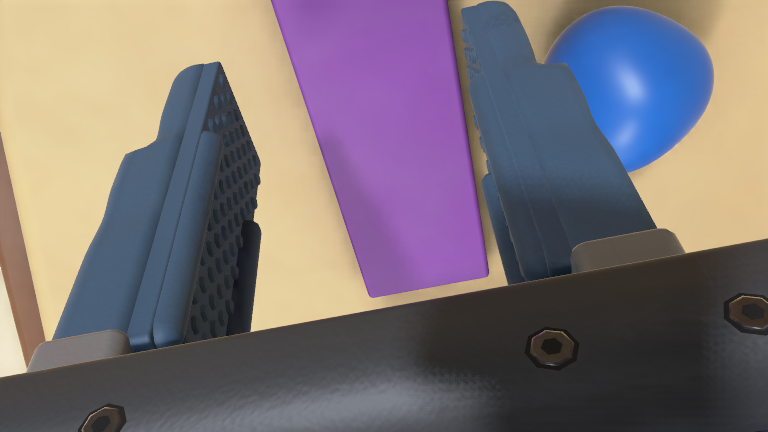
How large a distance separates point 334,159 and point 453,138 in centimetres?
4.1

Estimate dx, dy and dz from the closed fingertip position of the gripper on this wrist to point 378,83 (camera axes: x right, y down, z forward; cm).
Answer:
(0.5, -1.4, 6.3)

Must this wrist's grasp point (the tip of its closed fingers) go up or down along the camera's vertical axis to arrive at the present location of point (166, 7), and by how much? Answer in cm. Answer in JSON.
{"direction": "up", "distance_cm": 3.5}

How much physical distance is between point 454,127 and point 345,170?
4.0 cm

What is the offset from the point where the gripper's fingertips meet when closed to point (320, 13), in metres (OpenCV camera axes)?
(-0.012, -0.031, 0.047)

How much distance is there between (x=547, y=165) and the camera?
0.313ft

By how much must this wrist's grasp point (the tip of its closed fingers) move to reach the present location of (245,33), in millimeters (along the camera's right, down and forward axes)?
(-37, -29, 63)

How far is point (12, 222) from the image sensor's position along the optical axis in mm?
284

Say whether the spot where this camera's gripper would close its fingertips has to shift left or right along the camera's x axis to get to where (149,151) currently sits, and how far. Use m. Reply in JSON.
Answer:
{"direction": "left", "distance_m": 0.034}

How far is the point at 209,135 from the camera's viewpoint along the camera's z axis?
0.403 ft

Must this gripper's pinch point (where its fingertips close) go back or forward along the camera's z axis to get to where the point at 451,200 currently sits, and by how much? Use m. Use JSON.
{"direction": "forward", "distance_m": 0.096}

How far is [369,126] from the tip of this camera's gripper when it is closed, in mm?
74

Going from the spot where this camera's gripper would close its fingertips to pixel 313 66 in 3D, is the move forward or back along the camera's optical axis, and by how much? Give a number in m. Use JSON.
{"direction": "forward", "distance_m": 0.058}

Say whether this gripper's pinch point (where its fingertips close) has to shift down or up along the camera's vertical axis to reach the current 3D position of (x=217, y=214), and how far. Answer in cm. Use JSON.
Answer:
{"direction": "down", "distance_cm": 2.7}

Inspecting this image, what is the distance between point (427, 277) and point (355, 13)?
11.4cm

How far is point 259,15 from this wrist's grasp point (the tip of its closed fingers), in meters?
0.075

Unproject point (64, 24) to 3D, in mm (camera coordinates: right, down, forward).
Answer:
(-98, -59, 208)

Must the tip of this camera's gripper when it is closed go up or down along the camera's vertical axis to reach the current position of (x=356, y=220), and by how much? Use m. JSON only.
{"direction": "down", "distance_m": 0.029}

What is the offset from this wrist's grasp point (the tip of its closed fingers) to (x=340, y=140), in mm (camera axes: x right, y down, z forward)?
(-8, 3, 76)

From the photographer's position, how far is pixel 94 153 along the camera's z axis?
0.786ft
